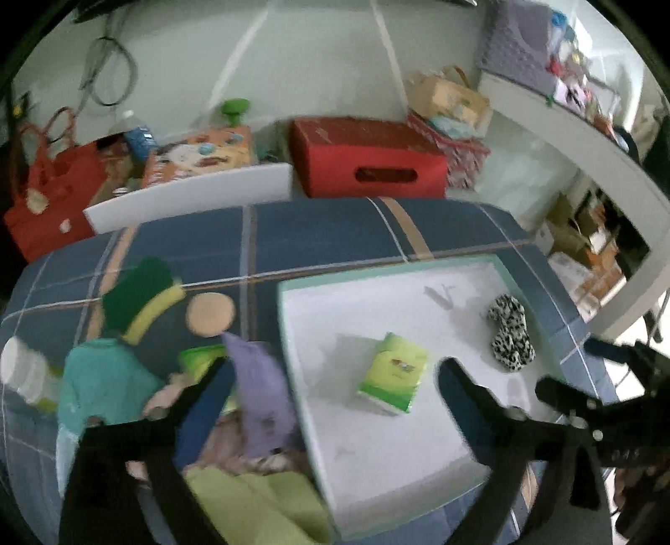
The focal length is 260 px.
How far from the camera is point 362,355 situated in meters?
0.238

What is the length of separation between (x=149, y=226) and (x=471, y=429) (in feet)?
1.477

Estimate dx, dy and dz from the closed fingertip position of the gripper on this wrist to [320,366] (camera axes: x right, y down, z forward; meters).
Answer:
(-0.012, 0.036, 0.097)

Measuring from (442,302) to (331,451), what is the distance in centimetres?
20.5

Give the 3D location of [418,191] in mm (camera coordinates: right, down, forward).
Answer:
(193, -220, 535)

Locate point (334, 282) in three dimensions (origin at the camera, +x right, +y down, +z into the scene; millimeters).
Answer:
(0, -6, 264)

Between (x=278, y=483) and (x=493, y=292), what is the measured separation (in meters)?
0.332

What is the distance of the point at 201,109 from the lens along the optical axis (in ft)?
1.562

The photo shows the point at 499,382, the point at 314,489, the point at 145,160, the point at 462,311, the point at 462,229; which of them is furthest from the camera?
the point at 145,160

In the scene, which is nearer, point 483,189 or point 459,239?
point 459,239

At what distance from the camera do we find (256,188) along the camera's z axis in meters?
0.394

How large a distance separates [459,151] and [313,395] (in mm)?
665

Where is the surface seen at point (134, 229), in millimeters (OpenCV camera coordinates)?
(-324, -97, 318)

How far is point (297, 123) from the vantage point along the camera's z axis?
519 mm

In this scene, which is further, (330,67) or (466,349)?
(330,67)

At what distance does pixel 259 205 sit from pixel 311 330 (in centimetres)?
23.0

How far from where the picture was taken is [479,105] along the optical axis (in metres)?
0.520

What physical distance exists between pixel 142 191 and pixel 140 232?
0.255ft

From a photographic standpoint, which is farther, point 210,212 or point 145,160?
point 145,160

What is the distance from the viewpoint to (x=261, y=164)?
0.470 metres

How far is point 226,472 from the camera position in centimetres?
13.4

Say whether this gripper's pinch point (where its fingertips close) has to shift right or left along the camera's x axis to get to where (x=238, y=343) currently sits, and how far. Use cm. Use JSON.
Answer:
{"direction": "left", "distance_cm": 7.6}

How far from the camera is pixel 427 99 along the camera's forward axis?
1.726 feet

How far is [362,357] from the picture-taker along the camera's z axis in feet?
0.776

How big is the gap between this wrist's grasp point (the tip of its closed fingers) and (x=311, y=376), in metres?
0.102

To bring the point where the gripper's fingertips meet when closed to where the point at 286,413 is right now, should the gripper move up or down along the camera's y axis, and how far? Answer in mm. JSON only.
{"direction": "down", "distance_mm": 54}

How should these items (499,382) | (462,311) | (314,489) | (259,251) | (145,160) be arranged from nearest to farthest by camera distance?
(314,489) < (499,382) < (462,311) < (259,251) < (145,160)
